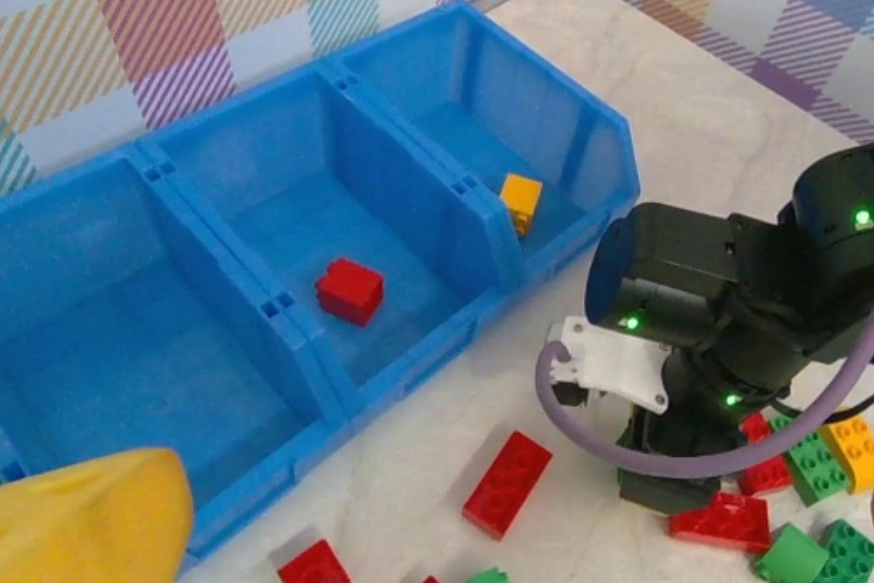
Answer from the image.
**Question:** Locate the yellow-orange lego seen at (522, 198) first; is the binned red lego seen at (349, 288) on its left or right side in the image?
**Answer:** left

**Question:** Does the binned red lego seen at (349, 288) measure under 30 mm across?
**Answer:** no

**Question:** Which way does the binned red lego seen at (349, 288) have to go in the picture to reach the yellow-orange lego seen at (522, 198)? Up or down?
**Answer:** up

